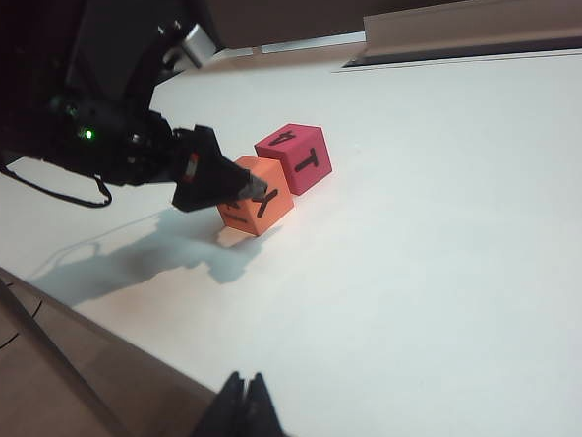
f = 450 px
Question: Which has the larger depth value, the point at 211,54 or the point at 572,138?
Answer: The point at 572,138

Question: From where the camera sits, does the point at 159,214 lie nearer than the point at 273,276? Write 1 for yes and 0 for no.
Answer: 0

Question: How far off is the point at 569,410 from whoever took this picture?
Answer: 20.5 cm

